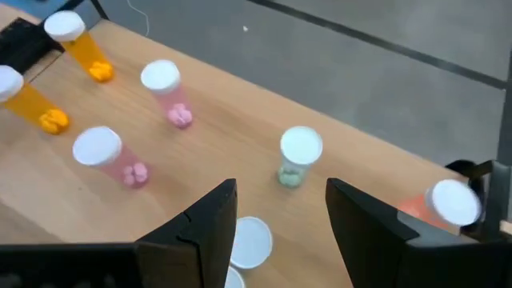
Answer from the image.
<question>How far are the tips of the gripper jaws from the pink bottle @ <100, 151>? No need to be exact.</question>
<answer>Approx. 119 millimeters.</answer>
